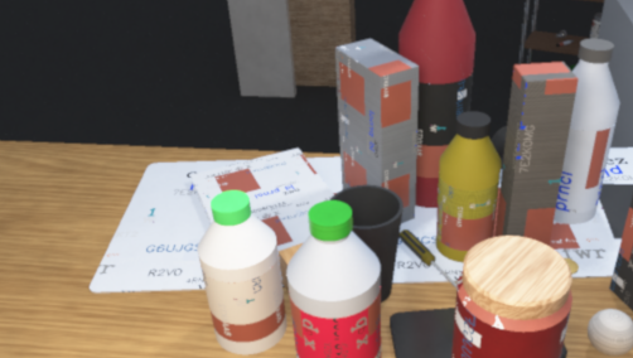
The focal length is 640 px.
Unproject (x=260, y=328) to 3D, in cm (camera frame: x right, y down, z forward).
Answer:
(-4.6, 12.5, 53.8)

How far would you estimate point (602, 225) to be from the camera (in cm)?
66.1

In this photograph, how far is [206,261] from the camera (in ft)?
1.664

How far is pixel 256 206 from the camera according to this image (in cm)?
71.4

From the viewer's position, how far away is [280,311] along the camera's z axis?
1.806ft

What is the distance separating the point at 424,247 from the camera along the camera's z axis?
2.069 ft

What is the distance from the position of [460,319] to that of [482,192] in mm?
196

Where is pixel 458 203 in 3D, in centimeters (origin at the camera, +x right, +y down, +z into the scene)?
(13.2, 2.3, 59.2)

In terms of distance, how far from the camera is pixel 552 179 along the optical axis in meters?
0.578

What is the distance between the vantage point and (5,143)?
901mm

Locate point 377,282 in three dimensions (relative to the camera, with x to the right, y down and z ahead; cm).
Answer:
(4.4, 7.4, 45.4)

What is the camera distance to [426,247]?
63.1 cm

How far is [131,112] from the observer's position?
260.2 centimetres

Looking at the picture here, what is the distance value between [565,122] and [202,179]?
41.7 cm

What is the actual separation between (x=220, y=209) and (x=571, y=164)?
0.358m
